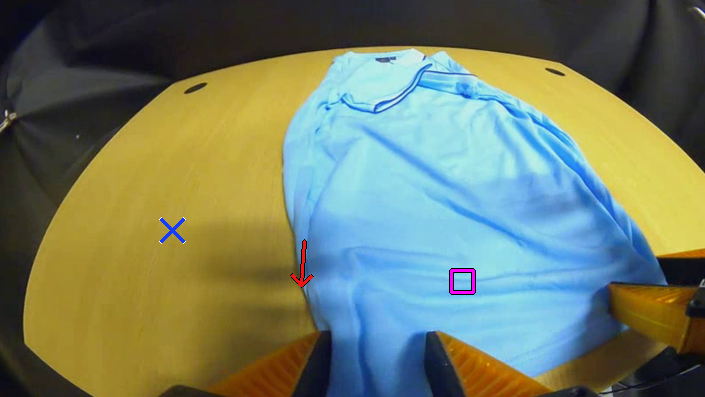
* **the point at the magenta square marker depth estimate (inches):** 6
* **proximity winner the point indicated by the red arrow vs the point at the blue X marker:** point indicated by the red arrow
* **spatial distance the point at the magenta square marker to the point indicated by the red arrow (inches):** 4
